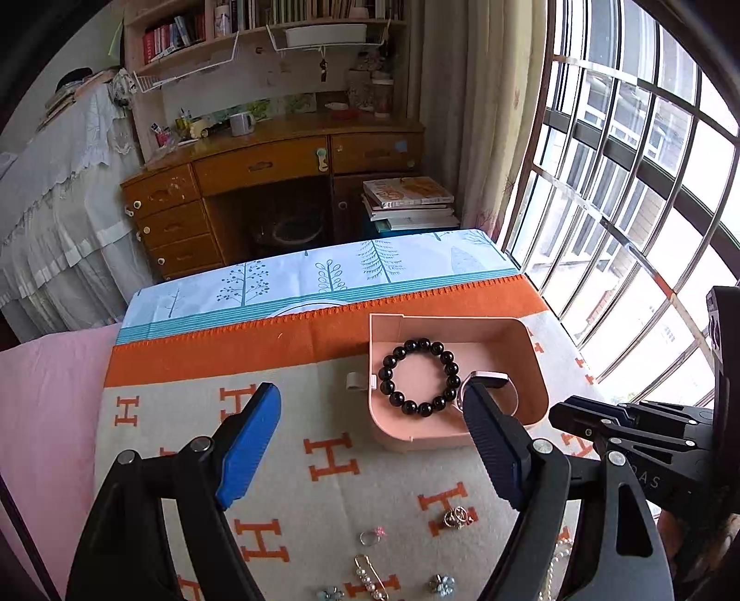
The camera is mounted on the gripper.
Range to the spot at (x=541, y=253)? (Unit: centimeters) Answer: 80.6
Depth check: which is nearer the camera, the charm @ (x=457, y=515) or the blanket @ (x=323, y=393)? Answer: charm
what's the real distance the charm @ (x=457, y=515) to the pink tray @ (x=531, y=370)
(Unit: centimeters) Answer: 16.5
